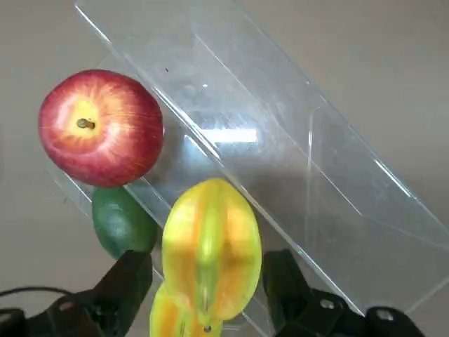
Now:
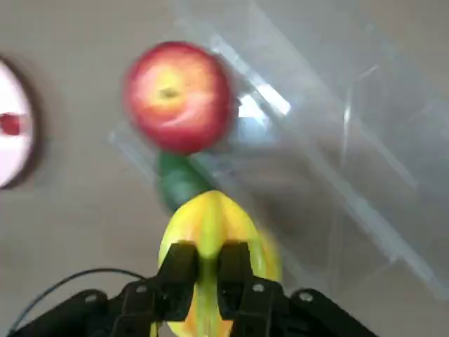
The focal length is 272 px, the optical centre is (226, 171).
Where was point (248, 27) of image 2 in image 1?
[194, 53]
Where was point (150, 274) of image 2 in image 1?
hidden
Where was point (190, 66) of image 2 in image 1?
[109, 93]
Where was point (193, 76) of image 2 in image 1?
[113, 103]
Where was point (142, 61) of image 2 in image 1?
[55, 87]
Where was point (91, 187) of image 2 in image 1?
[26, 224]
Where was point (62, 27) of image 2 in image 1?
out of view
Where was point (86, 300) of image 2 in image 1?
on the gripper
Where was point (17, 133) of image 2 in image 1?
out of view
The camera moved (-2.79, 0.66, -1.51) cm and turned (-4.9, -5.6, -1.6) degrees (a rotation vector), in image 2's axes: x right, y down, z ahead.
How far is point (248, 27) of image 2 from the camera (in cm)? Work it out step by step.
Same point in image 1: (194, 53)
Lens distortion: small
With the camera's turn undone = (194, 53) rotated by (4.9, 5.6, 1.6) degrees = (224, 25)
Disparity in x = 224 - 248 = -24 px
Pixels from centre = 224 - 226 = -2 px
Depth = (focal length * move right - pixels from centre * move ahead) / disparity = (272 * (-2.79) - (-2) * (-1.51)) / (-24) = (-758.88 - 3.02) / (-24) = -761.9 / (-24) = 31.7 cm
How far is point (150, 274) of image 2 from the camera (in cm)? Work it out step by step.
Same point in image 1: hidden, so can't triangulate
Depth ≈ 38.2 cm
